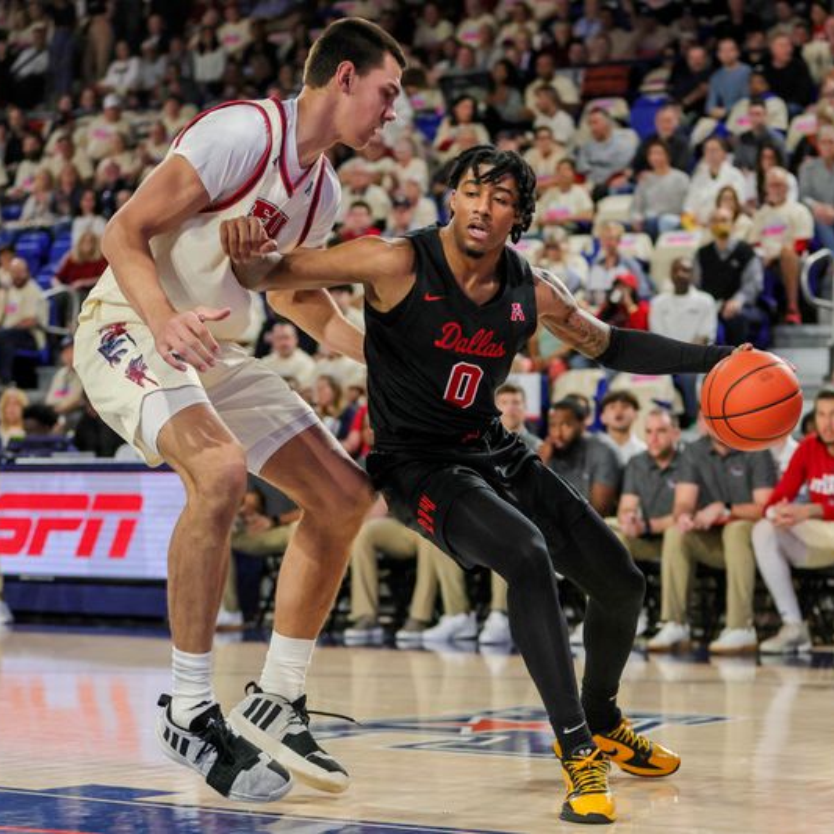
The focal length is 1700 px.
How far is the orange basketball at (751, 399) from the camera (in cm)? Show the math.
Endpoints: (699, 401), (803, 401)
Real size ~ 29.4 cm
Size in pixels = 803 - 699 = 104 px
Depth = focal length * real size / size in pixels = 1700 * 29.4 / 104 = 480.6 cm
